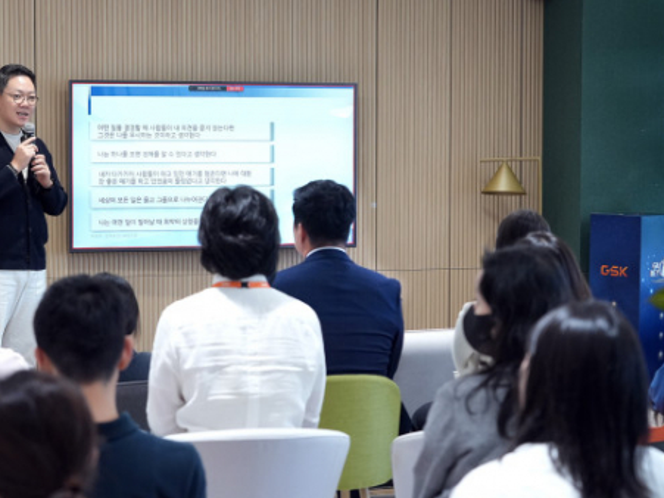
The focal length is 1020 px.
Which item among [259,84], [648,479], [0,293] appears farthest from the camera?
[259,84]

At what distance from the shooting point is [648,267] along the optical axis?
606 centimetres

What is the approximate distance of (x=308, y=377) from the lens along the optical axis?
2.79m

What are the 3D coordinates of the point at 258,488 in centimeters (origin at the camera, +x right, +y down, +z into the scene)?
(-17, 55, 237)

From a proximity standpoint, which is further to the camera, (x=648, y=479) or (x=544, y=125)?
(x=544, y=125)

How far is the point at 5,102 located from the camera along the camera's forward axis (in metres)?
5.07

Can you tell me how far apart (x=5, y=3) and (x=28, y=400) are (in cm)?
505

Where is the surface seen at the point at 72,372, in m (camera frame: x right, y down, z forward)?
(-0.50, 0.24, 1.96)

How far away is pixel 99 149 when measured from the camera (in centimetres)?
601

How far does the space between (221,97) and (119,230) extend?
1.00m

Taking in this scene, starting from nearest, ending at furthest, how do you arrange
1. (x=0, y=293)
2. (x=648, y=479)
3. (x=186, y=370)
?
(x=648, y=479)
(x=186, y=370)
(x=0, y=293)

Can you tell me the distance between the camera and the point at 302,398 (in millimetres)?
2793

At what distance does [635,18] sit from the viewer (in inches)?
257

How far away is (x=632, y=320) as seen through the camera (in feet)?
20.2

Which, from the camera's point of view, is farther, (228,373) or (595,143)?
(595,143)

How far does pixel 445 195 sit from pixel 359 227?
2.06 ft

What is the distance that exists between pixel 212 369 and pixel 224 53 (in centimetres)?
388

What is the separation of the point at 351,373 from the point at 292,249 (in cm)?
313

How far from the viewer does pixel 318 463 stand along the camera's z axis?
2.39m

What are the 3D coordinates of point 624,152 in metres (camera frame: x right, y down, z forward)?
(1.86, -0.61, 6.56)

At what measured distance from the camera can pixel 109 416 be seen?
1.89 meters

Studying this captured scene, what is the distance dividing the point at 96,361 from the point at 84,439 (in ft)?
1.98
